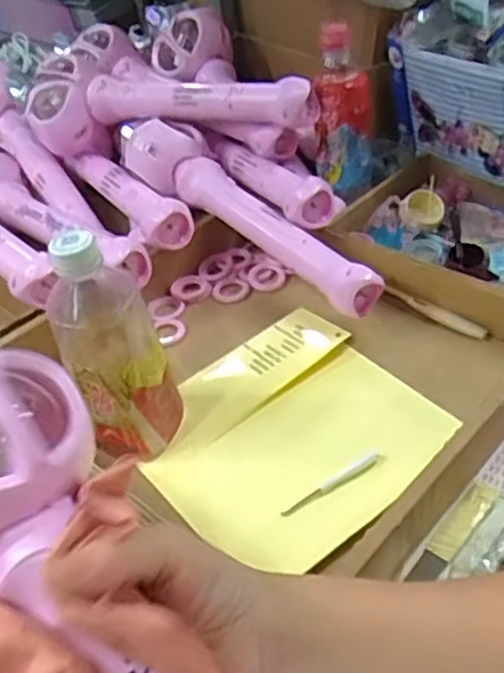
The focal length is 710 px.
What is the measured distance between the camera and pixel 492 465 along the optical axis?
52.3 centimetres

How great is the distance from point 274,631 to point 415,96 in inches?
24.50

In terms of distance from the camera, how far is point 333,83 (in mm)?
710

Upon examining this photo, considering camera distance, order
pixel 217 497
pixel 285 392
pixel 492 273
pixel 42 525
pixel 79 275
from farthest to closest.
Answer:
pixel 492 273
pixel 285 392
pixel 217 497
pixel 79 275
pixel 42 525

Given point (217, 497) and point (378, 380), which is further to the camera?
point (378, 380)

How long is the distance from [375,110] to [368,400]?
1.254ft

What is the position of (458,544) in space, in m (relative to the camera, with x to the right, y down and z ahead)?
(0.140, 0.141, 0.474)

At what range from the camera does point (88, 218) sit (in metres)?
0.739

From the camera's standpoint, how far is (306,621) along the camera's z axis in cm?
30.9

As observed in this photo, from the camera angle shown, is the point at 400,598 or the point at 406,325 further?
the point at 406,325

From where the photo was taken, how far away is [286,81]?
2.245 ft

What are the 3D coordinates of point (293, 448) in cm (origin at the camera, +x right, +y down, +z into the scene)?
(3.2, 8.7, 54.9)

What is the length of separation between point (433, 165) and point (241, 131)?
22.6 cm

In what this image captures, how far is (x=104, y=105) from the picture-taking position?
2.554 feet

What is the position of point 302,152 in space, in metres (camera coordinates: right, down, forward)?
(0.059, -0.214, 0.816)

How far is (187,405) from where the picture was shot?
0.597m

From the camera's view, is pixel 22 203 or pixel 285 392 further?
pixel 22 203

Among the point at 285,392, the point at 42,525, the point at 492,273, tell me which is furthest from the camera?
the point at 492,273

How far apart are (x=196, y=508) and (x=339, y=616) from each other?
8.63 inches

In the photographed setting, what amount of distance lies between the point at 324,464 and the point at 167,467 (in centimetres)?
12.0

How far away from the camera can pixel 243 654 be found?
0.300 m

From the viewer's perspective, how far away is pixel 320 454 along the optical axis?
1.796 feet

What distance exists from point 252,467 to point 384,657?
237 mm
